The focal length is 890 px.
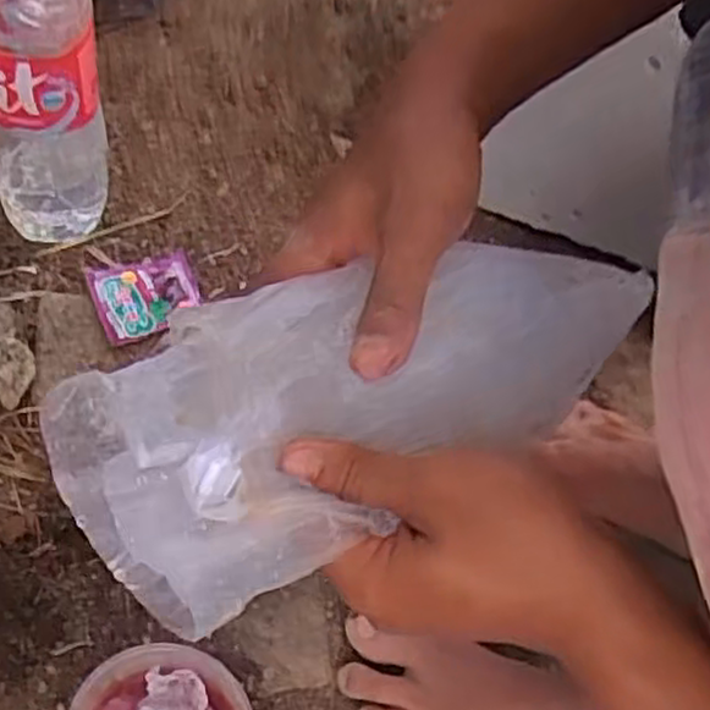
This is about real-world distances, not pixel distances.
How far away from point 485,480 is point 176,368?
0.120 metres

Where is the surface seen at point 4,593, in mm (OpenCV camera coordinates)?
(-231, 156, 539)

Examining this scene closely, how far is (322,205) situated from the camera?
0.377m

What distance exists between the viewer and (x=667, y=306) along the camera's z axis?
268 mm

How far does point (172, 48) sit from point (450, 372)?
64.8 cm

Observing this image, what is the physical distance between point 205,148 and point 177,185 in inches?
2.08

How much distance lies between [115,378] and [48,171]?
0.467 metres

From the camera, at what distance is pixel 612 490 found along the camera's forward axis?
23.71 inches

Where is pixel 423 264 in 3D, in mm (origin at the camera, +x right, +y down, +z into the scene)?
(23, -31, 344)

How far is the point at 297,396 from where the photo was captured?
0.326 m

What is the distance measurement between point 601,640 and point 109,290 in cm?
49.2

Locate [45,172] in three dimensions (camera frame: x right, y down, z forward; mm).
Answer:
(-250, -144, 708)

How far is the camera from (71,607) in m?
0.533

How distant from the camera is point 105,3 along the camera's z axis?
90.4 cm

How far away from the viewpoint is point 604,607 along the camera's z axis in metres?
0.289

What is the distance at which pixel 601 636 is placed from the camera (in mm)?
287

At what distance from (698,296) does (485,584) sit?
111mm

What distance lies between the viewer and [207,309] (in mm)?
344
